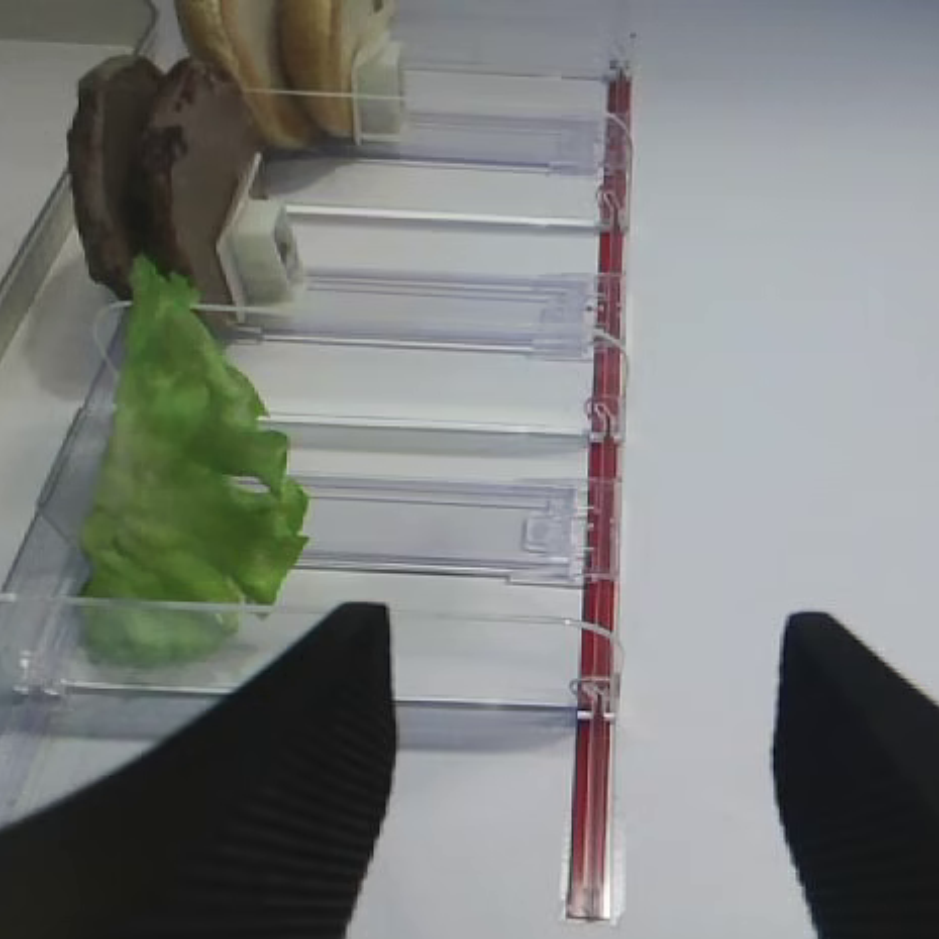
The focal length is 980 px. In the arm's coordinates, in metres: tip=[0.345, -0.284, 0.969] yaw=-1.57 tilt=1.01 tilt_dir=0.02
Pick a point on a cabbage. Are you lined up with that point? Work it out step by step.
Cabbage: pixel (180, 485)
Going straight down, the gripper lands at: (610, 934)
Offset right in the picture ≈ -0.118 m
Offset up in the picture ≈ 0.100 m
Picture right, in the arm's axes = (cos(yaw), sin(yaw)) = (cos(-1.57), sin(-1.57)) = (0.001, -1.000)
Picture up, in the arm's axes = (-sin(yaw), cos(yaw)) = (1.000, 0.001)
Move = offset right * picture right + offset up * picture up = -0.118 * (0.001, -1.000) + 0.100 * (1.000, 0.001) = (0.100, 0.118) m
Target = tip + move = (0.345, -0.284) + (0.100, 0.118) = (0.445, -0.166) m
Length of the move = sqrt(0.100^2 + 0.118^2) = 0.155 m
Lined up (within 0.02 m)? 0.155 >= 0.02, so no
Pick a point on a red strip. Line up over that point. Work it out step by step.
Red strip: pixel (598, 505)
Going straight down, the gripper lands at: (610, 934)
Offset right in the picture ≈ -0.004 m
Offset up in the picture ≈ 0.136 m
Picture right, in the arm's axes = (cos(yaw), sin(yaw)) = (cos(-1.57), sin(-1.57)) = (0.001, -1.000)
Picture up, in the arm's axes = (-sin(yaw), cos(yaw)) = (1.000, 0.001)
Move = offset right * picture right + offset up * picture up = -0.004 * (0.001, -1.000) + 0.136 * (1.000, 0.001) = (0.136, 0.004) m
Target = tip + move = (0.345, -0.284) + (0.136, 0.004) = (0.481, -0.280) m
Length of the move = sqrt(0.136^2 + 0.004^2) = 0.136 m
Lined up already (within 0.02 m)? 0.136 >= 0.02, so no
